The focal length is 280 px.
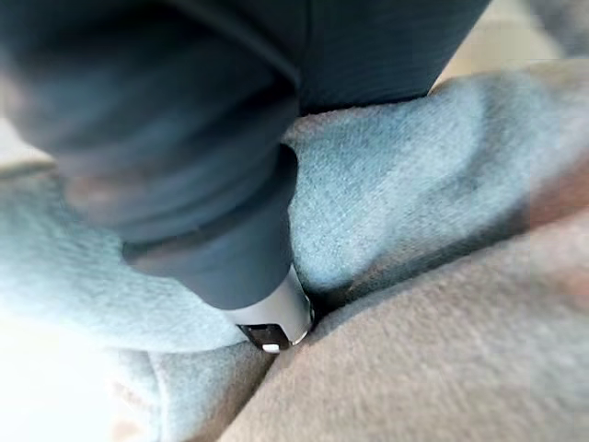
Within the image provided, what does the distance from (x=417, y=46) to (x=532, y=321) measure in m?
0.083

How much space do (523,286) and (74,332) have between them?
12.5cm

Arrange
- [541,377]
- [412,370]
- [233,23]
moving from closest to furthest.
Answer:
[233,23] → [541,377] → [412,370]

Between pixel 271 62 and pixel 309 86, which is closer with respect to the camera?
pixel 271 62

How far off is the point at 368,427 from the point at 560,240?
7.6cm

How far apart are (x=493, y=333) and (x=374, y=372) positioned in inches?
1.45

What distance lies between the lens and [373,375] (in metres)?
0.091

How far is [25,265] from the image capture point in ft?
0.201

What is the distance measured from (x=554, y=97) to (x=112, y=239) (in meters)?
0.146

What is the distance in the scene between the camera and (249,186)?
0.189 feet

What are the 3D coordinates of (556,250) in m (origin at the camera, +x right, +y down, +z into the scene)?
(0.073, 0.005, 0.075)

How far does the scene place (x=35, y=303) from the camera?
0.212ft

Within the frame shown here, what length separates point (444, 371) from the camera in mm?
80

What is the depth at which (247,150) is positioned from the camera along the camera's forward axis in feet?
0.170

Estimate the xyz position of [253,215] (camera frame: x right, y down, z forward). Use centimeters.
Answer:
(-0.7, -0.4, 6.0)

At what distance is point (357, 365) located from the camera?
0.095m

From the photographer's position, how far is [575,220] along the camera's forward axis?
3.01 inches

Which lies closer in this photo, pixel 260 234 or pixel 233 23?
pixel 233 23

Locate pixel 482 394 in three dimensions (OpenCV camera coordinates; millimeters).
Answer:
(49, 41, 70)

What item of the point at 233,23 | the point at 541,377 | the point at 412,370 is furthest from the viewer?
the point at 412,370

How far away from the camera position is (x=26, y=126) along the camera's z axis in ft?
0.135
